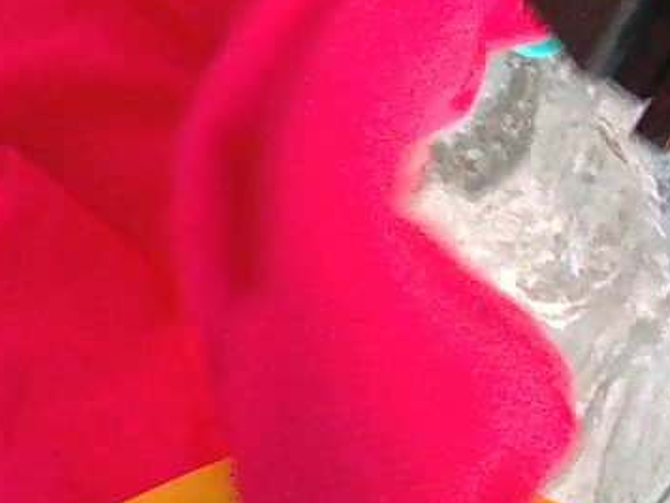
The spot at pixel (87, 76) is at a depth of 24.9 centimeters.
In the depth comparison of the spot at pixel (603, 53) and the spot at pixel (642, 283), the closer one is the spot at pixel (603, 53).
Behind the spot at pixel (53, 80), at a greater camera distance, sits the spot at pixel (608, 460), by 29.1 centimeters.
The depth of the spot at pixel (595, 492) is 52.6 centimeters.
The spot at pixel (168, 80) has a depth from the camera of 25.2 centimeters.
